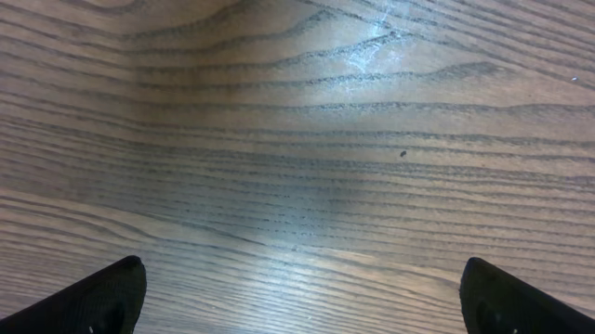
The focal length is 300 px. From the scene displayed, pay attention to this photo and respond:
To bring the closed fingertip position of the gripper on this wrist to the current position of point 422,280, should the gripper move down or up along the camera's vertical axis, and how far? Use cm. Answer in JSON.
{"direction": "down", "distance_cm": 3.8}

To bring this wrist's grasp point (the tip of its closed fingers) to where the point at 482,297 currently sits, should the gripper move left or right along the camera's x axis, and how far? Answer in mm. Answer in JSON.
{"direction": "right", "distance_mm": 49}

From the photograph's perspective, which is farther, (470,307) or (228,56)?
(228,56)

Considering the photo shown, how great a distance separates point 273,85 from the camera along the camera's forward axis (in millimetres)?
142

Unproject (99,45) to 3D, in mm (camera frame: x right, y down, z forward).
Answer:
(-88, -54, 132)

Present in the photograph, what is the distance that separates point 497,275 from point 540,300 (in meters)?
0.01

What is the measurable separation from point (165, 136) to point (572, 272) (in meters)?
0.26

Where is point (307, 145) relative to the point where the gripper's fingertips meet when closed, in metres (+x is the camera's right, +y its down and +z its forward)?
(0.005, -0.045, 0.058)

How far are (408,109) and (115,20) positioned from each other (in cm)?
13.9

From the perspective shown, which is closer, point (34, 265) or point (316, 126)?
point (316, 126)

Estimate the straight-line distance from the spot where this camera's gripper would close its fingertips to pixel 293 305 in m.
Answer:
0.11

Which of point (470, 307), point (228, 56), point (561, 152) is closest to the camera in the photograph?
point (470, 307)

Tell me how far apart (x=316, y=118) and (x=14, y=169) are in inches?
6.03

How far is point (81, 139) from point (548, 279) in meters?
0.29

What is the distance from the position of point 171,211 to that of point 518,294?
0.498ft

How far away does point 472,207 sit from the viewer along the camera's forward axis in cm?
17.1

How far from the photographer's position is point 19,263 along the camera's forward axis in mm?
169

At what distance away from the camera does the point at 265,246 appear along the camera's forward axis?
173 millimetres

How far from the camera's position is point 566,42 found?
0.14m

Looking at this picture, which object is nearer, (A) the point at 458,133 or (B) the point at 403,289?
(A) the point at 458,133

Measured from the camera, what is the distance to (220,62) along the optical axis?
0.449 feet

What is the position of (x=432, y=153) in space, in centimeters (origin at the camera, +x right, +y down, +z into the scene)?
(7.0, -0.7, 15.8)

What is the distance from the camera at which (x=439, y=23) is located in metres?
0.14

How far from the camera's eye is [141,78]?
137mm

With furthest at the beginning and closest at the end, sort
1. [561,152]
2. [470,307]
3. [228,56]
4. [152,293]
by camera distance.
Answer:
[152,293]
[561,152]
[228,56]
[470,307]

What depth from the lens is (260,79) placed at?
14.0 cm

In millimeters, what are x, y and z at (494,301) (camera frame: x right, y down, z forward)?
(48, 33, 74)
